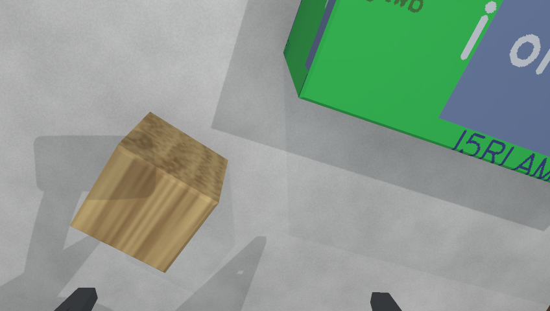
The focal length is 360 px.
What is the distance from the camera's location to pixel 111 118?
6.65 inches

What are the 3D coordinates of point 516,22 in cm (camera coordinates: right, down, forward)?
(5.5, -3.0, 8.1)

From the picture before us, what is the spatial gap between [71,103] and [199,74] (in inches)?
2.42

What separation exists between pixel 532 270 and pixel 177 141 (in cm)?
21.9

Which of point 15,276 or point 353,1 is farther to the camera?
point 15,276

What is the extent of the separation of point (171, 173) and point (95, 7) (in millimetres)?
78

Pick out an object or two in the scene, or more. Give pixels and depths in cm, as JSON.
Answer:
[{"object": "block", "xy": [153, 193], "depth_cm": 13.7}]

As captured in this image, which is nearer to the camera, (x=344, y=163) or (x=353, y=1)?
(x=353, y=1)

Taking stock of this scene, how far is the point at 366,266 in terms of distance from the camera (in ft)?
0.688

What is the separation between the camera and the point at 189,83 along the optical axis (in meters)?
0.163

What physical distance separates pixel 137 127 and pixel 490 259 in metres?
0.207

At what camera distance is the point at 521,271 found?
0.705ft

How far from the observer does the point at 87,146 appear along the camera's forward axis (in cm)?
17.4

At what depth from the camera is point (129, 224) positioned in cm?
14.2

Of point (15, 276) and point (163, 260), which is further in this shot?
point (15, 276)

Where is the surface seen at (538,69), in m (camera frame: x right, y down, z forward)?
(0.063, -0.020, 0.085)

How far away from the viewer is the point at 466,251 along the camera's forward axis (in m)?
0.207

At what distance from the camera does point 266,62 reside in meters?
0.160
